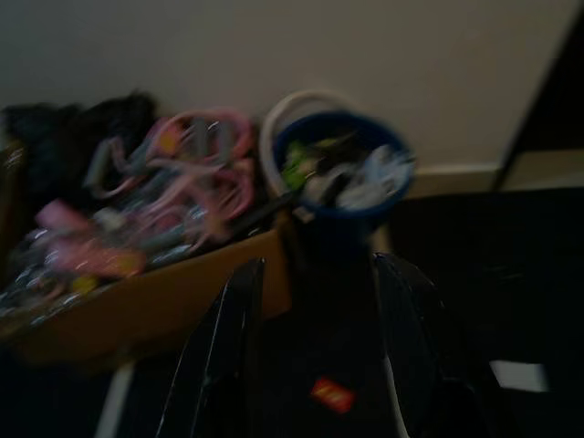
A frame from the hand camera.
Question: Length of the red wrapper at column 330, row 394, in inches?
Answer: 3.3 inches.

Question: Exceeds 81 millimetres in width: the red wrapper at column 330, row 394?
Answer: No.

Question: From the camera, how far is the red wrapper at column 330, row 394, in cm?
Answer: 77.3 centimetres.

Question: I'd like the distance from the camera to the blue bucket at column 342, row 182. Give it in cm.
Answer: 77.8 centimetres.

